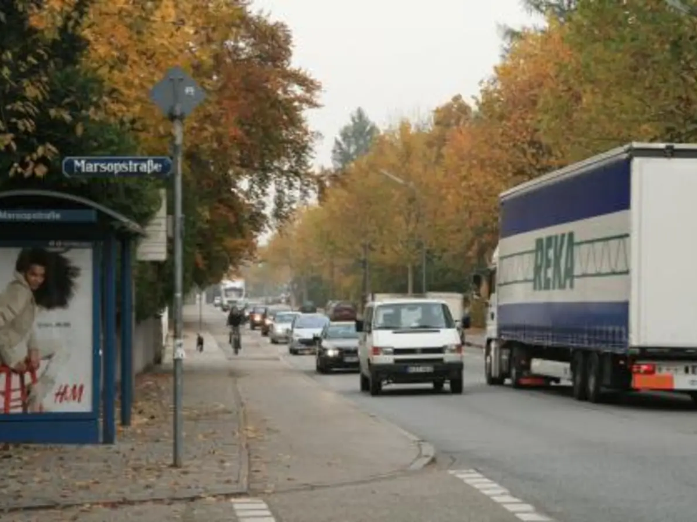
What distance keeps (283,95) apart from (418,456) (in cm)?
2592

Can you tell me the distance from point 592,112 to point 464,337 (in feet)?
103

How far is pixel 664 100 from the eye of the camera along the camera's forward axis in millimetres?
36436

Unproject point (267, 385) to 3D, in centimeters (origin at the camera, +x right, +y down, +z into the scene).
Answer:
(-204, 316, 3426)

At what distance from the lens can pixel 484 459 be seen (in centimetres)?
1574

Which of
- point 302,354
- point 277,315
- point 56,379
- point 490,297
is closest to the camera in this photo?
point 56,379

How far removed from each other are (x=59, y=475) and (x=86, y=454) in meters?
1.90

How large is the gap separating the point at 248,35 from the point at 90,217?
1059 inches

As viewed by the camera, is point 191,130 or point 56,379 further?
point 191,130

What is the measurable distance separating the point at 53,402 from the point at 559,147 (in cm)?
3100

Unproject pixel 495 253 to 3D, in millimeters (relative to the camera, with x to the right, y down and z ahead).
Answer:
(3664, -195, 33717)

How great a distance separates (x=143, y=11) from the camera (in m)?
19.4

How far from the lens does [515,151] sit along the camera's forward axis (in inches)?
2337

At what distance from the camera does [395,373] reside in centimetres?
2855

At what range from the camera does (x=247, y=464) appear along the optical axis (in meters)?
14.8

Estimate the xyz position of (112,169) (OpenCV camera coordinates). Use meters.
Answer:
(-2.28, -0.89, 13.14)

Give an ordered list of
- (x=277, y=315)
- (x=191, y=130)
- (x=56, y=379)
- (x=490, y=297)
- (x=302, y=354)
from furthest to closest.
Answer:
(x=277, y=315) → (x=302, y=354) → (x=490, y=297) → (x=191, y=130) → (x=56, y=379)

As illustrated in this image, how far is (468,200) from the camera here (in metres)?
61.7

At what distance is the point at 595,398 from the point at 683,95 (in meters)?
14.0

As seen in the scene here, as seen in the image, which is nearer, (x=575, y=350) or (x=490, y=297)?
(x=575, y=350)

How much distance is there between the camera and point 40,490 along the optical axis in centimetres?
1212

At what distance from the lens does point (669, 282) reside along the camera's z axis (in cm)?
2165

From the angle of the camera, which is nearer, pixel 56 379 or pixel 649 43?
pixel 56 379
